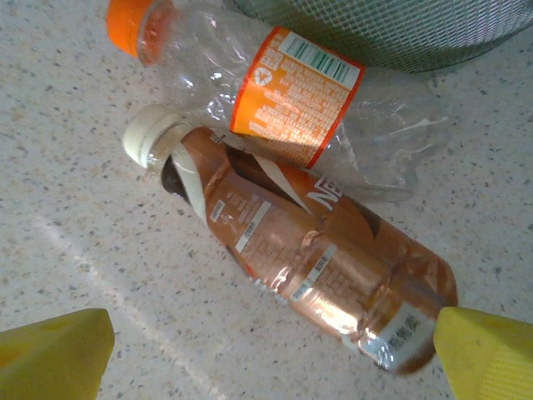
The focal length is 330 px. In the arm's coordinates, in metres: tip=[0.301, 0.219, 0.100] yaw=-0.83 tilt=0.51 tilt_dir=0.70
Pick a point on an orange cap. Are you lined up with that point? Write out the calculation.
Orange cap: pixel (127, 25)
Spot straight below the gripper: (269, 292)
Error right in the image ≈ -0.060 m
Error up in the image ≈ 0.115 m
Image right, in the arm's axes = (cos(yaw), sin(yaw)) = (cos(-0.83), sin(-0.83)) = (0.675, -0.738)
Image up, in the arm's axes = (-sin(yaw), cos(yaw)) = (0.738, 0.675)
Move = error right × image right + error up × image up = -0.060 × (0.675, -0.738) + 0.115 × (0.738, 0.675) = (0.044, 0.122) m
Goal = tip + move = (0.301, 0.219) + (0.044, 0.122) = (0.345, 0.341) m
Distance to move = √(0.044² + 0.122²) = 0.130 m
Lined up (within 0.02 m)? 0.130 ≥ 0.02, so no
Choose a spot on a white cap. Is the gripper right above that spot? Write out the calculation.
White cap: pixel (151, 136)
Spot straight below the gripper: (269, 292)
Error right in the image ≈ -0.054 m
Error up in the image ≈ 0.070 m
Image right, in the arm's axes = (cos(yaw), sin(yaw)) = (cos(-0.83), sin(-0.83)) = (0.675, -0.738)
Image up, in the arm's axes = (-sin(yaw), cos(yaw)) = (0.738, 0.675)
Move = error right × image right + error up × image up = -0.054 × (0.675, -0.738) + 0.070 × (0.738, 0.675) = (0.015, 0.087) m
Goal = tip + move = (0.301, 0.219) + (0.015, 0.087) = (0.316, 0.306) m
Distance to move = √(0.015² + 0.087²) = 0.088 m
Lined up (within 0.02 m)? 0.088 ≥ 0.02, so no
